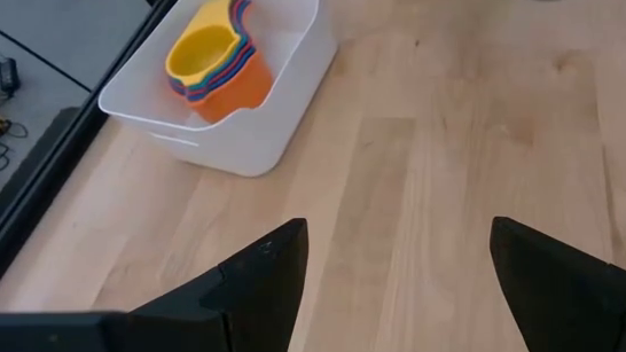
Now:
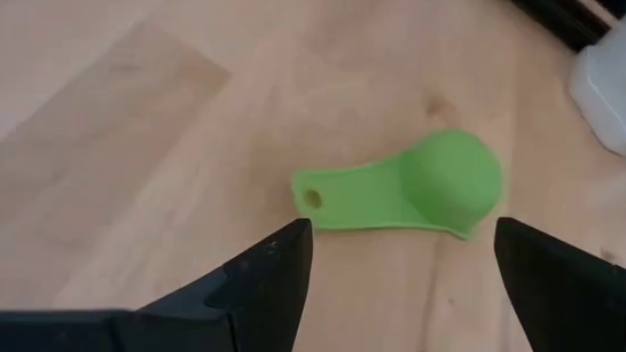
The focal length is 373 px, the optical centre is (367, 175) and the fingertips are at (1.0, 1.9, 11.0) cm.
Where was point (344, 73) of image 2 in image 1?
[482, 79]
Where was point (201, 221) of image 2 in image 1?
[436, 202]
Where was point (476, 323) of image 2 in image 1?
out of view
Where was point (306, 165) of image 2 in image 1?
[480, 148]
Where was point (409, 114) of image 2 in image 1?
[542, 77]
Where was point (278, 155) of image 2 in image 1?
[461, 151]
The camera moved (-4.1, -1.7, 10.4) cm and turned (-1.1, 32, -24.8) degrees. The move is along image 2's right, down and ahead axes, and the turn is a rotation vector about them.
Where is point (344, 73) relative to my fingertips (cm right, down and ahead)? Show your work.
Match in image 1: (482, 79)
Lens distortion: small
Without the rotation = (482, 79) rotated by (1.1, -32, 24.8) degrees = (305, 86)
Shift in x = 305 - 344 = -39 px
Pixels from centre = 305 - 367 = -62 px
Depth = (focal length * move right - pixels from centre * move ahead) / shift = (373 * (-4.1) - (-62) * 10.4) / (-39) = (-1529.3 - (-644.8)) / (-39) = -884.5 / (-39) = 22.7 cm
Right of the camera = (x - centre x) * depth / focal length = (344 - 367) * 22.7 / 373 = -1.4 cm
Down from the camera = (y - centre y) * depth / focal length = (73 - 175) * 22.7 / 373 = -6.2 cm
From the fingertips = (right, down, depth) - fingertips = (-1.4, -6.2, 22.7) - (1.0, 1.9, 11.0) = (-2.4, -8.1, 11.7) cm
If I closed now, would that point be between the fingertips? no
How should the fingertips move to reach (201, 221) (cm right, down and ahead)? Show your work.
Match in image 1: (436, 202)
Lens distortion: small
Without the rotation = (436, 202) rotated by (1.1, -32, 24.8) degrees = (209, 177)
Shift in y = 177 - 221 = -44 px
Pixels from centre = 177 - 175 = 2 px
Depth = (focal length * move down - pixels from centre * move ahead) / shift = (373 * (-1.7) - 2 * 10.4) / (-44) = (-634.1 - 20.8) / (-44) = -654.9 / (-44) = 14.9 cm
Right of the camera = (x - centre x) * depth / focal length = (201 - 367) * 14.9 / 373 = -6.6 cm
Down from the camera = (y - centre y) * depth / focal length = (221 - 175) * 14.9 / 373 = 1.8 cm
From the fingertips = (right, down, depth) - fingertips = (-6.6, 1.8, 14.9) - (1.0, 1.9, 11.0) = (-7.6, -0.1, 3.9) cm
If I closed now, would that point be between the fingertips? no
